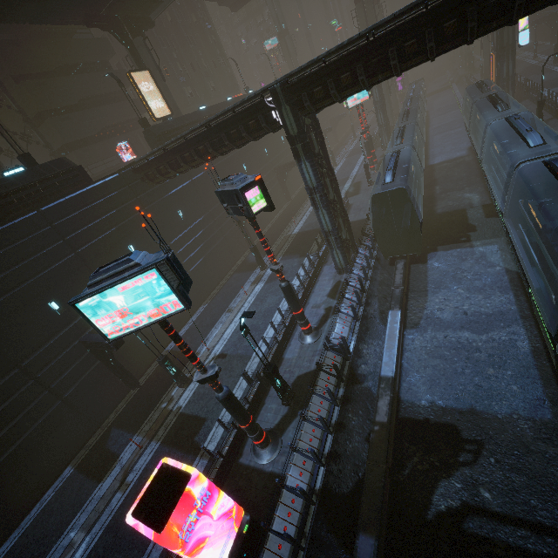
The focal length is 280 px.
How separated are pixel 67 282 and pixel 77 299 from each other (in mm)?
12232

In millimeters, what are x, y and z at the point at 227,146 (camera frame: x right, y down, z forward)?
(-3205, -8213, 17234)

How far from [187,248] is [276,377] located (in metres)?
15.6

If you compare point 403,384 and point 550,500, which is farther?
point 403,384

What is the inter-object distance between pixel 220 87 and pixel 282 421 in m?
53.3

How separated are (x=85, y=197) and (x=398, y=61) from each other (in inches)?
736

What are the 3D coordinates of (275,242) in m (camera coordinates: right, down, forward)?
(-0.42, -3.84, 29.64)

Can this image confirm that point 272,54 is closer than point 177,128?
No

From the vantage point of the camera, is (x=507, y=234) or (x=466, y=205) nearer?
(x=507, y=234)

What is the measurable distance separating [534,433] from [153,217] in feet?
80.5

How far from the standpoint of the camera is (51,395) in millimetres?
15352

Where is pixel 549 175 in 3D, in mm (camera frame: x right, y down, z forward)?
(11955, -4562, 12320)

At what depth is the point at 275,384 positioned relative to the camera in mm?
12266

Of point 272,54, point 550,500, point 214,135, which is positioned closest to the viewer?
point 550,500

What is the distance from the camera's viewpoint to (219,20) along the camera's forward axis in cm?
7194

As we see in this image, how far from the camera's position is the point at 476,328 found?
13570 millimetres

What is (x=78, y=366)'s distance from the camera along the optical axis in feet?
54.3

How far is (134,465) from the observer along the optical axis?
1394 cm

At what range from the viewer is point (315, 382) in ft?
44.3

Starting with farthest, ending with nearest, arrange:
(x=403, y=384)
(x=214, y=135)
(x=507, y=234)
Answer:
(x=214, y=135), (x=507, y=234), (x=403, y=384)

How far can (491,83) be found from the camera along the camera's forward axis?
43.6 metres

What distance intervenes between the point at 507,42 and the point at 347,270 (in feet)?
118

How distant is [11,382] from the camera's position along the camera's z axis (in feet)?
46.1
